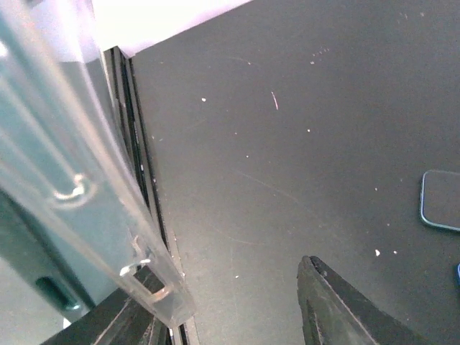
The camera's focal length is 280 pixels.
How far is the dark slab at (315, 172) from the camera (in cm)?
39.2
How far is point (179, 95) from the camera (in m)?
0.538
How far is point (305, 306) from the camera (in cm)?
8.7
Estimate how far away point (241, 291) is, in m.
0.328
